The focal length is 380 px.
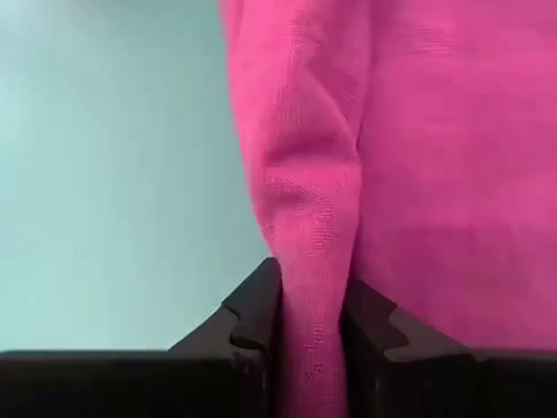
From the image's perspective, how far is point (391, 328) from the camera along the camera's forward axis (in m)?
0.066

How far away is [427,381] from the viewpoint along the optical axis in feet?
0.154

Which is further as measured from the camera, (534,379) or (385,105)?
(385,105)

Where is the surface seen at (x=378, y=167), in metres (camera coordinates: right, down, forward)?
(0.032, -0.013, 0.121)

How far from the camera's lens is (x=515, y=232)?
114mm

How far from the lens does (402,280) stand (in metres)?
0.114

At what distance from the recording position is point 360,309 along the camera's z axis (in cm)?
7.4

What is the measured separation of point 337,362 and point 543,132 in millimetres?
100

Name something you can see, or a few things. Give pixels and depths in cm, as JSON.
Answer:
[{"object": "towel", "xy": [409, 152], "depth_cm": 12.2}]

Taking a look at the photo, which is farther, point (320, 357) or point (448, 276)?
point (448, 276)

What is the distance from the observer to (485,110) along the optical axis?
0.409 feet

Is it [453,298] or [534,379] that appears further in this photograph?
[453,298]

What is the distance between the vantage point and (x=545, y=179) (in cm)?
11.8

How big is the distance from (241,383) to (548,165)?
0.403 ft

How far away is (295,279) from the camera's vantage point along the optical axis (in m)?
0.088

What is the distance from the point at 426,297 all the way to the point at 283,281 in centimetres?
5.0

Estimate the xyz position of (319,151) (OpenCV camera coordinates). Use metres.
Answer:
(0.012, -0.017, 0.111)

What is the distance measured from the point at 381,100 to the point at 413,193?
0.109 feet
